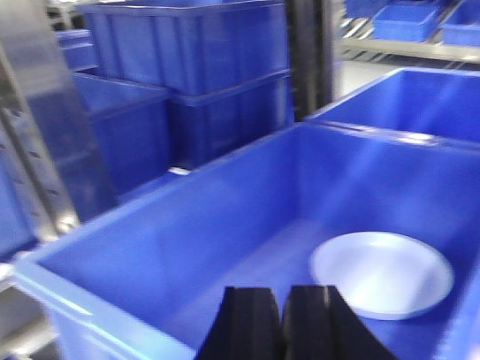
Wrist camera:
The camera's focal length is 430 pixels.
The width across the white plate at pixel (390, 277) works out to 18.1 cm.
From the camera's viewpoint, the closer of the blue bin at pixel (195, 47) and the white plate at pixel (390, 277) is the white plate.
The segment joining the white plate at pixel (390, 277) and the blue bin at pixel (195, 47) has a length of 53.1 cm.
